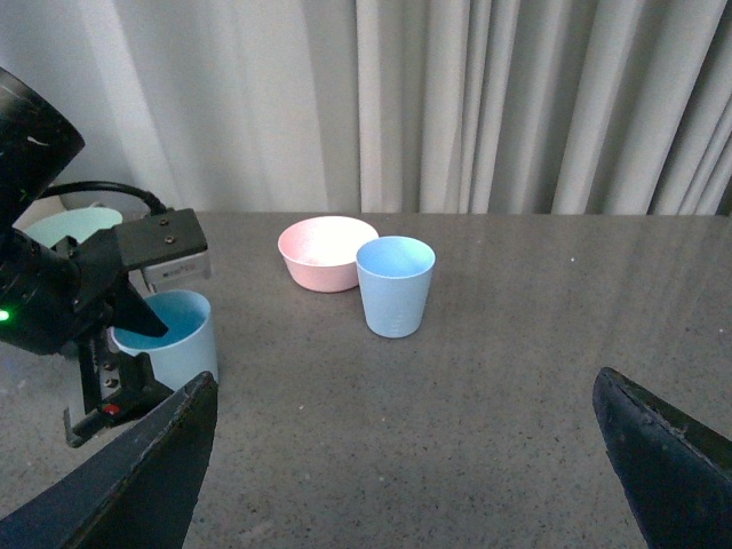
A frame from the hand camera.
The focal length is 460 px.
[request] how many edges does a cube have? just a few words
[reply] twelve edges
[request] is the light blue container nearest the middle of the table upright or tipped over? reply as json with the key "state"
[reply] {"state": "upright"}
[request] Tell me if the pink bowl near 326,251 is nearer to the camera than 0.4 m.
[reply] No.
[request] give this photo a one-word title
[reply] tabletop
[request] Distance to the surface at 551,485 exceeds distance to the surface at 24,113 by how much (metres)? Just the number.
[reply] 0.122
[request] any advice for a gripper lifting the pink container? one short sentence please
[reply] grip it gently by the rim and keep it level as you lift.
